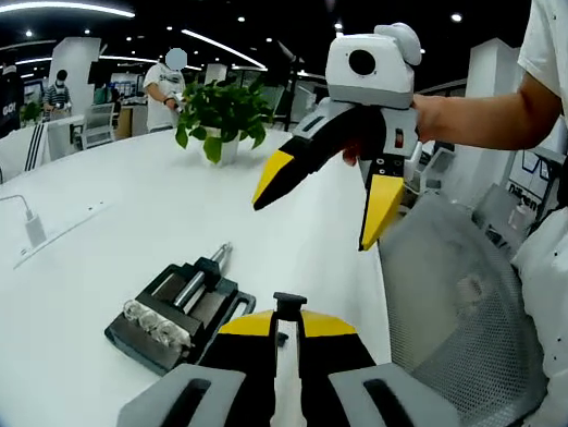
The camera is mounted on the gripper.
For this image, determine the depth of the point at 378,270. [m]
=> 0.387 metres
For this image, determine the depth of the point at 245,20. [m]
=> 3.580 metres
For this image, determine the depth of the point at 293,156. [m]
=> 0.179 metres
For this image, determine the depth of the point at 406,248. [m]
=> 0.376 metres
